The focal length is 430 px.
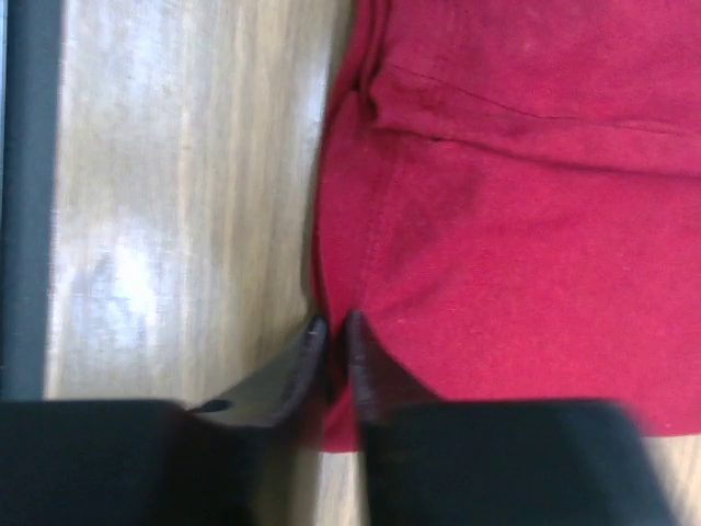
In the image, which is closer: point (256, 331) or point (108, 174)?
point (108, 174)

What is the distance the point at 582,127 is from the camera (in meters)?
0.149

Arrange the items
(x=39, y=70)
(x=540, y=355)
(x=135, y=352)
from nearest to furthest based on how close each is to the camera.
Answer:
(x=39, y=70), (x=135, y=352), (x=540, y=355)

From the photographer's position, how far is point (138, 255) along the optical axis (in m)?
0.136

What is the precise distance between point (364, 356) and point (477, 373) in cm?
7.7

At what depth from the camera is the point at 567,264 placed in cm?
16.3

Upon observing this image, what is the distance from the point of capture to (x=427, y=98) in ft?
0.454

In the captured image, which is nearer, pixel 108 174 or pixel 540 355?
pixel 108 174

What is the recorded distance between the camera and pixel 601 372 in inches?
6.97

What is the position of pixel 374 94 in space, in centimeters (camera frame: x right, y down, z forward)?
(0.7, -5.3, 13.4)

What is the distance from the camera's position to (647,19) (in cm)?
14.5

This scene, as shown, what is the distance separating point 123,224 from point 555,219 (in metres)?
0.147

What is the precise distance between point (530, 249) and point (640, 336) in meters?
0.067

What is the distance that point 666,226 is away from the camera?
169 millimetres

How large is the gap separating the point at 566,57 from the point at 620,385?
0.132 meters

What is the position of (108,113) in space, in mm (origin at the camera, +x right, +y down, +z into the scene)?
(-71, -45, 126)

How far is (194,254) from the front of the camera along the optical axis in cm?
14.0
